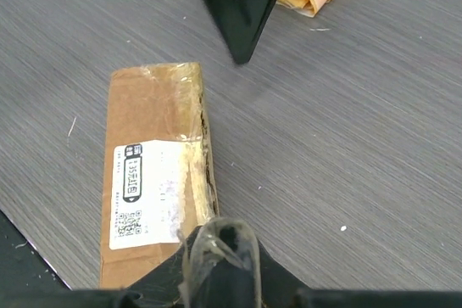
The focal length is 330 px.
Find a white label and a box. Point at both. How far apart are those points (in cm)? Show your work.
White label: at (145, 210), depth ≈ 21.2 cm
Box: at (159, 186), depth ≈ 21.8 cm
Gap in the image plane ≈ 1.7 cm
Depth gap = 21.8 - 21.2 = 0.6 cm
Total distance = √(gap in the image plane² + depth gap²) = √(1.7² + 0.6²) = 1.8 cm
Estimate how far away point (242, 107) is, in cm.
33.7
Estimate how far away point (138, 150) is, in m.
0.231
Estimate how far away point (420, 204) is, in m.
0.289
